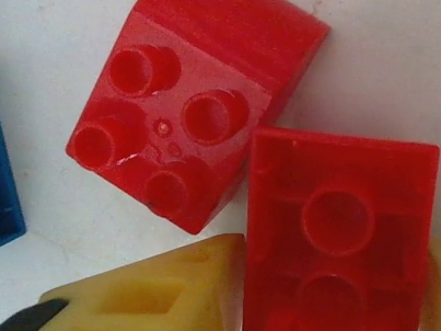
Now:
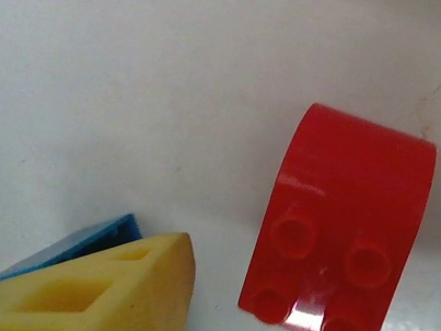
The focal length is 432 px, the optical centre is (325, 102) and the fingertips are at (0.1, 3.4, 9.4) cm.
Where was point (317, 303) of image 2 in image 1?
[147, 153]
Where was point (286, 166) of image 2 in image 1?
[142, 3]
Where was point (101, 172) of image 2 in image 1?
out of view
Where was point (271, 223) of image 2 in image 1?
[111, 56]
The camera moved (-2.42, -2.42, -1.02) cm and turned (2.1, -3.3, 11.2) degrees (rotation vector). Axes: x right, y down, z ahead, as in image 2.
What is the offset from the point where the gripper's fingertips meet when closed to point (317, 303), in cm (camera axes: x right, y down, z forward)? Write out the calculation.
Same point in image 1: (147, 153)
Lens distortion: small
With the camera's turn undone = (147, 153) rotated by (-2.1, 3.3, -11.2) degrees = (189, 199)
Disparity in x = 189 - 317 = -128 px
Pixels from centre = 189 - 325 = -136 px
Depth = (focal length * move right - pixels from centre * move ahead) / disparity = (432 * (-2.42) - (-136) * (-1.02)) / (-128) = (-1045.44 - 138.72) / (-128) = -1184.16 / (-128) = 9.3 cm
Right of the camera = (x - centre x) * depth / focal length = (317 - 325) * 9.3 / 432 = -0.2 cm
Down from the camera = (y - centre y) * depth / focal length = (303 - 102) * 9.3 / 432 = 4.3 cm
From the fingertips = (right, down, depth) - fingertips = (-0.2, 4.3, 9.3) - (0.1, 3.4, 9.4) = (-0.3, 0.9, -0.1) cm
Between the fingers? yes
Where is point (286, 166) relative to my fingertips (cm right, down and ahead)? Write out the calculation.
Same point in image 1: (142, 3)
Lens distortion: small
With the camera's turn undone = (142, 3) rotated by (-2.1, 3.3, -11.2) degrees = (158, 55)
Disparity in x = 158 - 286 = -128 px
Pixels from centre = 158 - 325 = -167 px
Depth = (focal length * move right - pixels from centre * move ahead) / disparity = (432 * (-2.42) - (-167) * (-1.02)) / (-128) = (-1045.44 - 170.34) / (-128) = -1215.78 / (-128) = 9.5 cm
Right of the camera = (x - centre x) * depth / focal length = (286 - 325) * 9.5 / 432 = -0.9 cm
Down from the camera = (y - centre y) * depth / focal length = (166 - 102) * 9.5 / 432 = 1.4 cm
From the fingertips = (right, down, depth) - fingertips = (-0.9, 1.4, 9.5) - (0.1, 3.4, 9.4) = (-1.0, -2.0, 0.1) cm
Between the fingers? maybe
